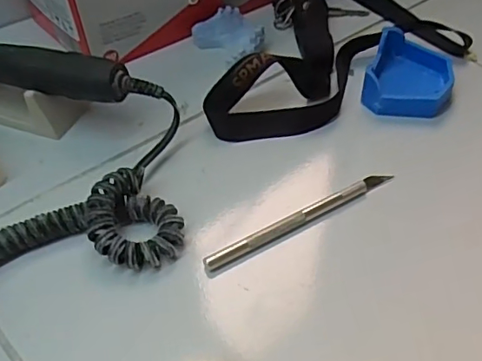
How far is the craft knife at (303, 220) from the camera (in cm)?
31.7
